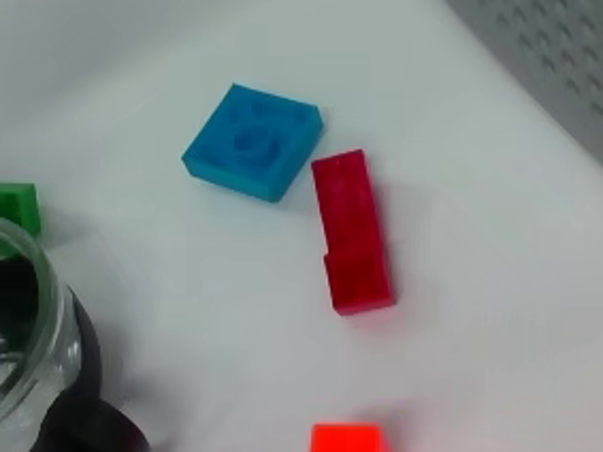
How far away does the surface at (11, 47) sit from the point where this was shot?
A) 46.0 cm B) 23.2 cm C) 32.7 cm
A
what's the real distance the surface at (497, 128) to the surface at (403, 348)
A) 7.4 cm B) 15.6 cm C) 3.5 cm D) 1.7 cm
A
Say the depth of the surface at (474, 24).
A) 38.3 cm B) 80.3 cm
A
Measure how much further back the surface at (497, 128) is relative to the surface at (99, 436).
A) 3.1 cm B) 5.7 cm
B
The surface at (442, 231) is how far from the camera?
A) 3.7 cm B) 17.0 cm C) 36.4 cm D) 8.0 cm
C
